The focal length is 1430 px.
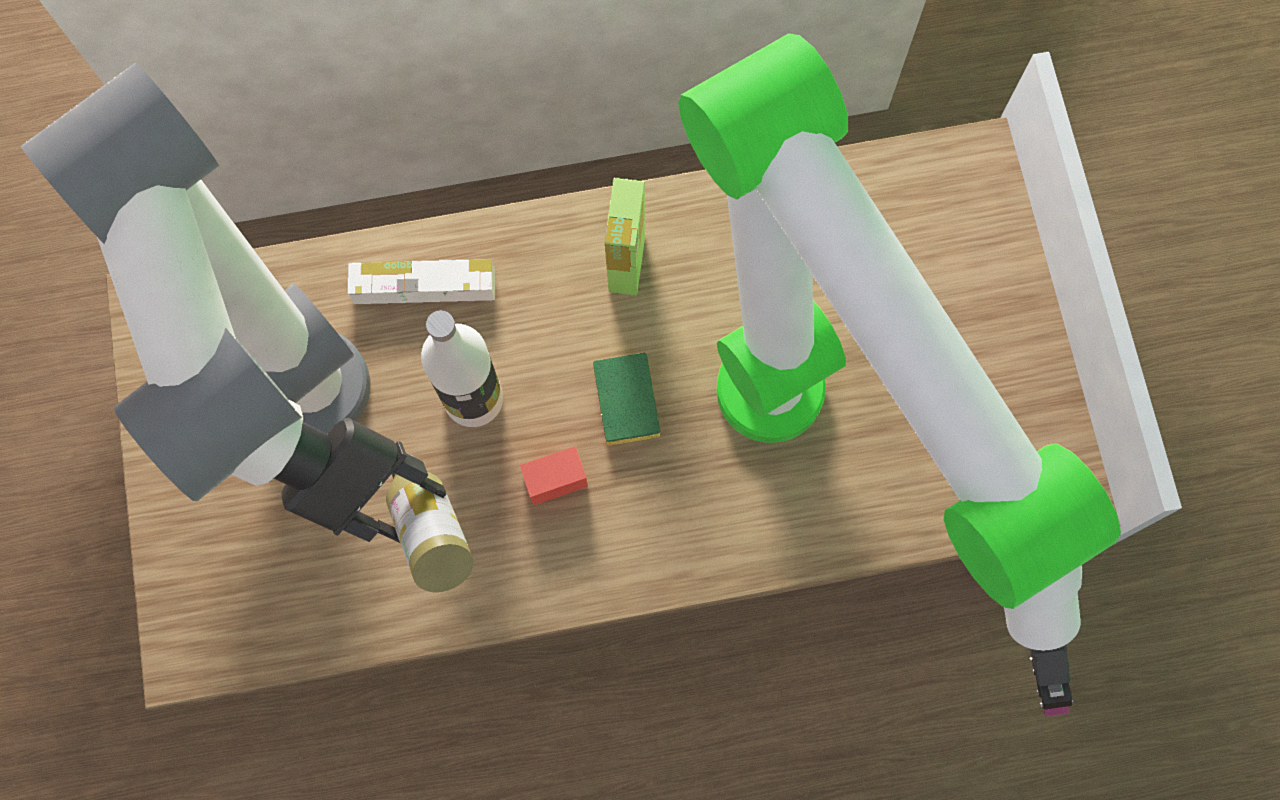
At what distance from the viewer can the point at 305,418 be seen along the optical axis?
1786 mm

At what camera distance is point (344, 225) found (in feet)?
8.457

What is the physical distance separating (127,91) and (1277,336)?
2034 mm

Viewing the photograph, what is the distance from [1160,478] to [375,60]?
1.259 m

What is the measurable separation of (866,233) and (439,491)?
0.492 metres

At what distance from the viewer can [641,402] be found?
5.900ft

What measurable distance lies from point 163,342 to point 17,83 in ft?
5.581

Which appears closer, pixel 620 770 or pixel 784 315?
pixel 784 315

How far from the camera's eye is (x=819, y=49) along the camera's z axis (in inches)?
92.97

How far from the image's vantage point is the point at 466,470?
1.803 meters

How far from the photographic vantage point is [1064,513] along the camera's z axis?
1224 mm

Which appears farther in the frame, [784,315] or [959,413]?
[784,315]

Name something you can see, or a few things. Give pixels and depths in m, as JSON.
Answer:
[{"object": "box", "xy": [421, 281], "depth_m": 1.827}, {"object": "bottle", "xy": [429, 535], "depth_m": 1.366}]

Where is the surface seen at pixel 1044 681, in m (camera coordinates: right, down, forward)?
(0.383, 0.267, 1.357)

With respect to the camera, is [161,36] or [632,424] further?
[161,36]

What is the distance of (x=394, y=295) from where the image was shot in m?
1.834

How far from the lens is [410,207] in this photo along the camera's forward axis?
2.586 m

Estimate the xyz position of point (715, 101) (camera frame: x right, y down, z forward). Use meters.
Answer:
(0.064, -0.254, 1.221)
